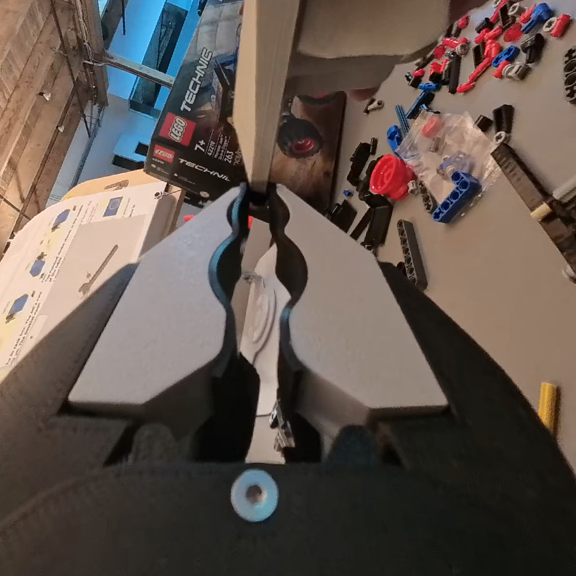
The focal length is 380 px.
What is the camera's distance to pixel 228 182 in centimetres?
37.9

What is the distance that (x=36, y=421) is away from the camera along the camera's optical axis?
0.205 ft

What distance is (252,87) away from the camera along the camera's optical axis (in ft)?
0.355

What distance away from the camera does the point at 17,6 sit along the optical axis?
3820 mm

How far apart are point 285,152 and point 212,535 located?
1.252 feet

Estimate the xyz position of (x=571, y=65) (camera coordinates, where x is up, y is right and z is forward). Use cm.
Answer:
(10.9, 13.6, 18.1)

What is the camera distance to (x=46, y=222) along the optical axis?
0.529 metres

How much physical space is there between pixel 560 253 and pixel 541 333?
0.118ft

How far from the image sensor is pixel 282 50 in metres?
0.102

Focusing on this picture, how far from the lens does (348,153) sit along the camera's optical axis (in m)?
0.402

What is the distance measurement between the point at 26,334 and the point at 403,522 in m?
0.497

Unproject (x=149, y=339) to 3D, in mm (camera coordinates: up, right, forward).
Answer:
(-9, -28, 76)

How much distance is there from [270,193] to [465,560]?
0.322ft

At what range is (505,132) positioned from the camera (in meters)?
0.211

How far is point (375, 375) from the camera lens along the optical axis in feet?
0.240

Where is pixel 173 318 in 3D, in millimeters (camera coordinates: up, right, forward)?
(-5, -24, 80)
